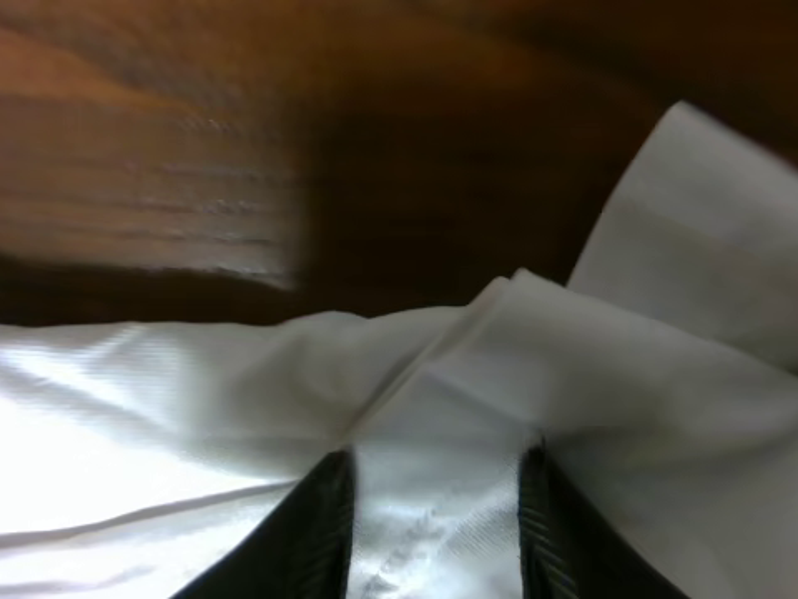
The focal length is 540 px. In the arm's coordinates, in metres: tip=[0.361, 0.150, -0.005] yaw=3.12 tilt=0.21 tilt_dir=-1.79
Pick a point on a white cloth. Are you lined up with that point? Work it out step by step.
White cloth: at (735, 375)
Where the gripper would land: (436, 495)
Offset right in the image ≈ 0.047 m
Offset up in the image ≈ 0.024 m
Image right, in the arm's axes = (cos(yaw), sin(yaw)) = (cos(3.12), sin(3.12)) = (-1.000, 0.022)
Image up, in the arm's axes = (-sin(yaw), cos(yaw)) = (-0.022, -1.000)
Move = offset right × image right + offset up × image up = 0.047 × (-1.000, 0.022) + 0.024 × (-0.022, -1.000) = (-0.048, -0.023) m
Target = tip + move = (0.361, 0.150) + (-0.048, -0.023) = (0.313, 0.127) m
Distance to move = √((-0.048)² + (-0.023)²) = 0.053 m
Lined up (within 0.02 m)? 0.053 ≥ 0.02, so no
